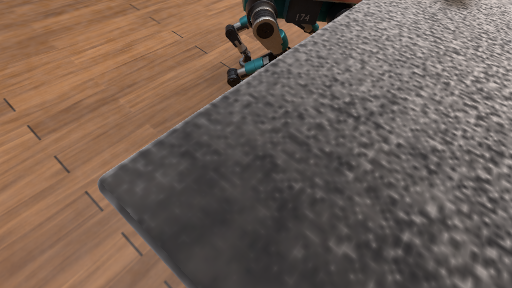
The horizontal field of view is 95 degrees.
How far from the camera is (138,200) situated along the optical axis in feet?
0.608

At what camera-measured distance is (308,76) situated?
0.306 m

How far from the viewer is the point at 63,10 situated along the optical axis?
1.642 meters

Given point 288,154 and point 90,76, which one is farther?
point 90,76

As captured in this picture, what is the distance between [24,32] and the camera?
4.761 ft

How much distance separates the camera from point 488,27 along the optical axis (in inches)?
18.63

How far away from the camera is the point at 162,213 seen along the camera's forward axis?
18.2 centimetres

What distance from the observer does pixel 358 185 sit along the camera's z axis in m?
0.218

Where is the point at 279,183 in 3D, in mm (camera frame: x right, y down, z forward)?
(21, 35, 209)

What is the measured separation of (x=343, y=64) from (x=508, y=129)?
217 mm

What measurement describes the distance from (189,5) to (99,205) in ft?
5.528

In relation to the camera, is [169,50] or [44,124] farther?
[169,50]

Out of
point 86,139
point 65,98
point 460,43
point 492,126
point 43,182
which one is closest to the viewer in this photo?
point 492,126

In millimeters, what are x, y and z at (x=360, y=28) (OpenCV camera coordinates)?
(179, -198, 403)

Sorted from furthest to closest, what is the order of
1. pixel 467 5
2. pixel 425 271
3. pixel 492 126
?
pixel 467 5 → pixel 492 126 → pixel 425 271

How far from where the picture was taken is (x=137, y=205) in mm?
183

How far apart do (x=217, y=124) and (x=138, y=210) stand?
0.106 meters

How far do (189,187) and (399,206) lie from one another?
0.186 meters

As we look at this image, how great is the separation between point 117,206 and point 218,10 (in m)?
2.074

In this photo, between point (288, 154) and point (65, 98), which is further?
point (65, 98)

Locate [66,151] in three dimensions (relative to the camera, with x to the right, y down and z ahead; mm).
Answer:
(-822, 33, 1018)

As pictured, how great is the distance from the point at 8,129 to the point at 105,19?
100.1 cm

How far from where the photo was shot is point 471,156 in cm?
25.7
